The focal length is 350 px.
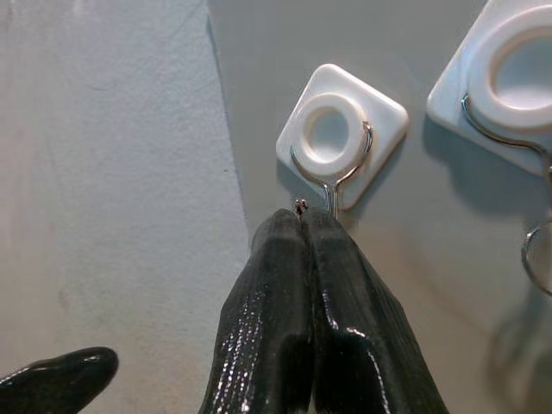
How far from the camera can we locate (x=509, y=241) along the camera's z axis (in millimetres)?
100

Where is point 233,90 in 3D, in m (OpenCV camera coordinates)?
(-0.020, -0.052, 0.164)

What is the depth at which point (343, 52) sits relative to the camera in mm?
126

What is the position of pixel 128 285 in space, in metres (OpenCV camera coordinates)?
(-0.105, 0.059, 0.248)

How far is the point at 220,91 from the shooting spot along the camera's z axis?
0.172 meters

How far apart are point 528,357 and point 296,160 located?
96mm

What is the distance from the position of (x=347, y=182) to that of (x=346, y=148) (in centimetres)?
1.2

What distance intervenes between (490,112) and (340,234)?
5.4 cm

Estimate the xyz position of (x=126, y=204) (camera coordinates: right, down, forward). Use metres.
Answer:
(-0.102, 0.002, 0.237)

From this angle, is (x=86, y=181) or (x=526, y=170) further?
(x=86, y=181)

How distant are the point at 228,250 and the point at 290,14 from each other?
0.113m

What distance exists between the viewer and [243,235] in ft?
0.569

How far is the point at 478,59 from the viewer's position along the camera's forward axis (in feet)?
0.308

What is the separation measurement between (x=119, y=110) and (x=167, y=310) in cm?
13.5

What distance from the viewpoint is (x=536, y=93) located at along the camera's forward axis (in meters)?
0.088

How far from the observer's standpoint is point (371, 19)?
4.67 inches

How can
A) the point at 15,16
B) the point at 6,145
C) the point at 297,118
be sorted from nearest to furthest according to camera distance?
1. the point at 297,118
2. the point at 15,16
3. the point at 6,145

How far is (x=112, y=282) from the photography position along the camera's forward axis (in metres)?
0.260

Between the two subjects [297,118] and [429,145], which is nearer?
[429,145]

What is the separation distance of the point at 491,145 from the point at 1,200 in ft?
1.570

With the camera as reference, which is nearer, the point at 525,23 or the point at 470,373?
the point at 525,23

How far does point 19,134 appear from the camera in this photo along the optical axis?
339 mm

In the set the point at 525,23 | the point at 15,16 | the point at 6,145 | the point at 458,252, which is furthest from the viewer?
the point at 6,145
